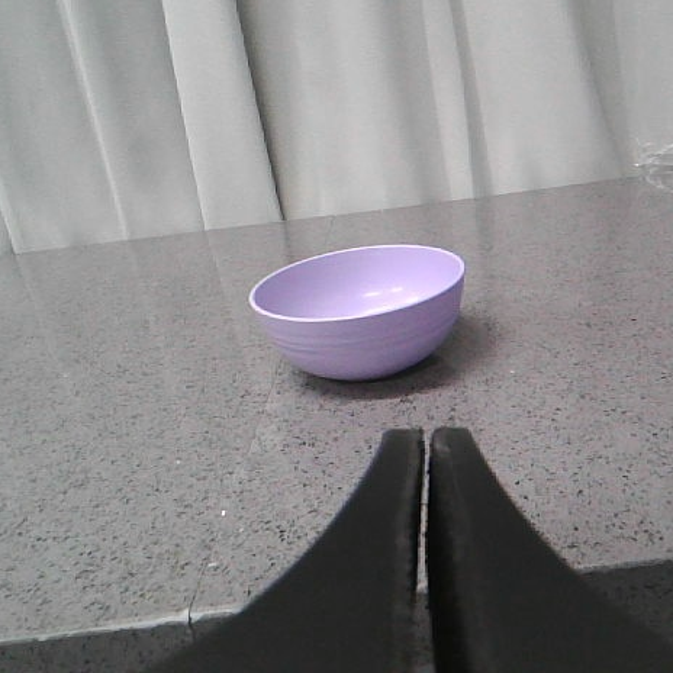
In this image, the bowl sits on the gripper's left.
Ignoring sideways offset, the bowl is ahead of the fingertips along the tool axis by 26.3 cm.
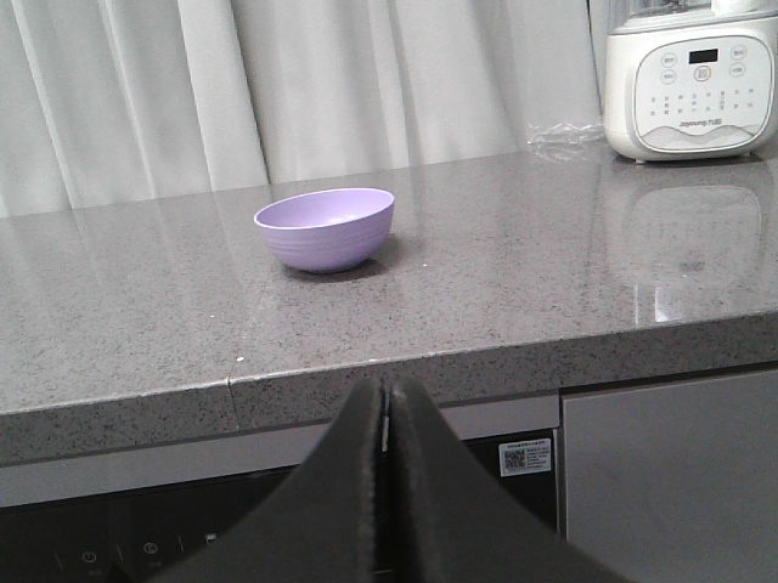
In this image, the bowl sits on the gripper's left.
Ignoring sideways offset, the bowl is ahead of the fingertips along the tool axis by 39.5 cm.
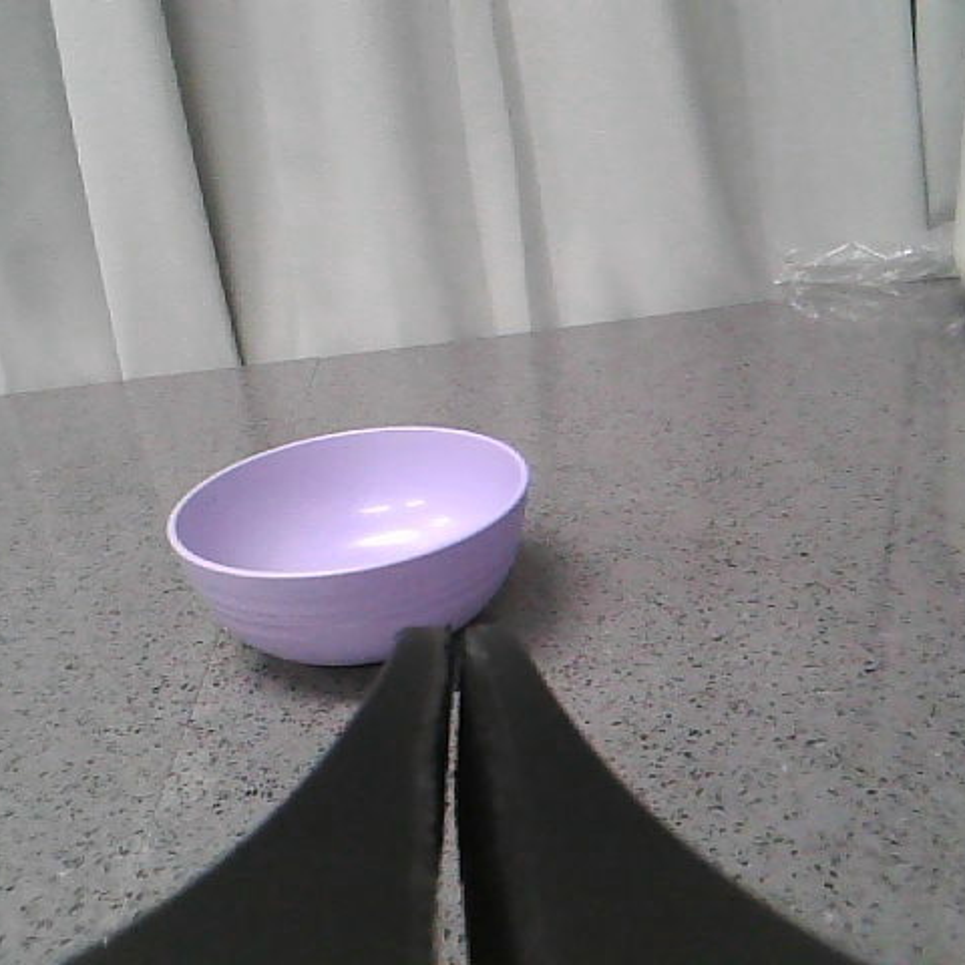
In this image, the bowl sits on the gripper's left.
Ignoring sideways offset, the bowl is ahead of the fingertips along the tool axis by 27.9 cm.
